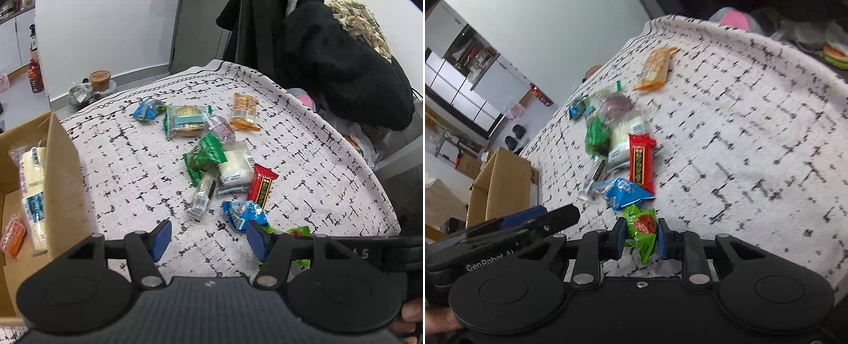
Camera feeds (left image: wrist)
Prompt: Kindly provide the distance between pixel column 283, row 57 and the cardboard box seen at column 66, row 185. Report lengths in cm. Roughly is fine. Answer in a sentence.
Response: A string stretched from pixel column 283, row 57 to the cardboard box seen at column 66, row 185 would measure 46 cm.

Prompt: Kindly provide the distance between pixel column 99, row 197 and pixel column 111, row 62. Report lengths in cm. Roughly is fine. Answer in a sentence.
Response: A string stretched from pixel column 99, row 197 to pixel column 111, row 62 would measure 122 cm.

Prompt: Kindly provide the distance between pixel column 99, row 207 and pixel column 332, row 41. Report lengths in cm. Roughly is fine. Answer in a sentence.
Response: A string stretched from pixel column 99, row 207 to pixel column 332, row 41 would measure 53 cm.

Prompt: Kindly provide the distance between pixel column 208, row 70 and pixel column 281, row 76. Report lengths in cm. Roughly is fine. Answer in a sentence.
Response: A string stretched from pixel column 208, row 70 to pixel column 281, row 76 would measure 18 cm.

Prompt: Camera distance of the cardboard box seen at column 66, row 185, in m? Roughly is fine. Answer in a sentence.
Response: The cardboard box seen at column 66, row 185 sits 0.15 m from the camera.

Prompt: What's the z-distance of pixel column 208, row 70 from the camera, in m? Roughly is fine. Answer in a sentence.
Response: The depth of pixel column 208, row 70 is 0.44 m.

